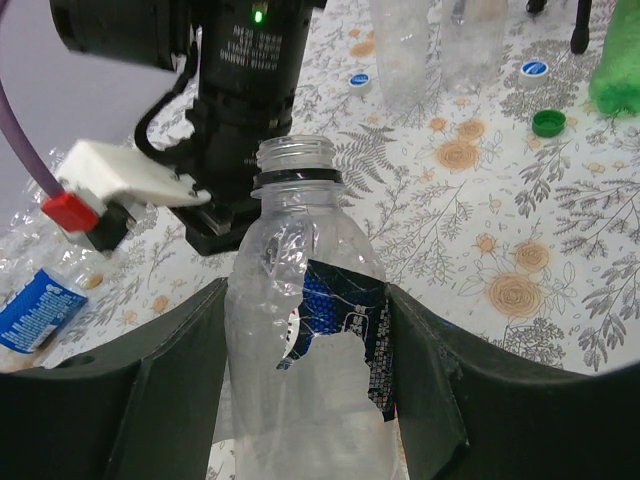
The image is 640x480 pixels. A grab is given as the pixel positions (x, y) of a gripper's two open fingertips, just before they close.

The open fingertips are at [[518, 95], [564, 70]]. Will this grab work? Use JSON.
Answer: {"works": false, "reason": "slips"}

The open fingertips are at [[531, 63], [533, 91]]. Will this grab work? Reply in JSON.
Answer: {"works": true}

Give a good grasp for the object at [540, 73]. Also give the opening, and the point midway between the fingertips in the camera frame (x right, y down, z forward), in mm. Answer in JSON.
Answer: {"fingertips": [[513, 90], [551, 63]], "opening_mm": 62, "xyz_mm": [259, -195, 456]}

